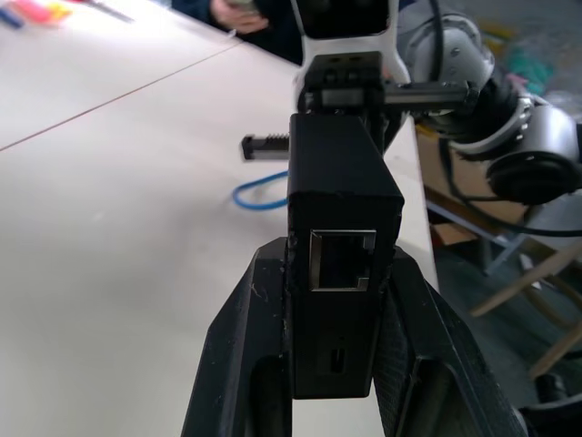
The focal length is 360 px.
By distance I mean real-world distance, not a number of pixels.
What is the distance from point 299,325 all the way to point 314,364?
0.038ft

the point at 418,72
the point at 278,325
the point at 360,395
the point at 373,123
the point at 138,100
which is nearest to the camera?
the point at 278,325

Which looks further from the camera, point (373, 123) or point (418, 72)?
point (418, 72)

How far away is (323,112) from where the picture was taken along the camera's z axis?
6.30 inches

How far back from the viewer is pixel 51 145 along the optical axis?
0.903ft

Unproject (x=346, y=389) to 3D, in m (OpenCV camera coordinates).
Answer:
(0.013, 0.039, 0.083)

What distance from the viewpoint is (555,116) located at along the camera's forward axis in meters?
0.268

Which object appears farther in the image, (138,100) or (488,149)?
(138,100)

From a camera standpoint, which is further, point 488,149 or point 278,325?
point 488,149

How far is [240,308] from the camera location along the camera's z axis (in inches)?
2.74

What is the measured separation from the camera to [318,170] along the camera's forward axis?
0.241ft

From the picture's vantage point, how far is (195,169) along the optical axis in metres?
0.317

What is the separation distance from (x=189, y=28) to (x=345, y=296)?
0.660 metres

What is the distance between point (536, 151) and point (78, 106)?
378 mm

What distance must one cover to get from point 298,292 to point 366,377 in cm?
2.8

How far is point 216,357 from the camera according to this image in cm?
6.0

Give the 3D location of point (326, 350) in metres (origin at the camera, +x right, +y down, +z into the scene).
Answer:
(0.008, 0.028, 0.078)

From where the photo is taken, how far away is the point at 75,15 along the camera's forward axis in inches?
18.31

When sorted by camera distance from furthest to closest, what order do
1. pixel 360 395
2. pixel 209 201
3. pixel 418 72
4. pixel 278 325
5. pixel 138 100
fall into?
pixel 138 100 > pixel 209 201 > pixel 418 72 > pixel 360 395 > pixel 278 325

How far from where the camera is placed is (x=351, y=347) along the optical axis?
77 mm

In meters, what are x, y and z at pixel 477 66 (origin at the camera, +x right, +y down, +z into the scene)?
(0.121, -0.100, 0.233)

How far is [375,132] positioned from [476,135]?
144mm

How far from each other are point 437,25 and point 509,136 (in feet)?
0.326
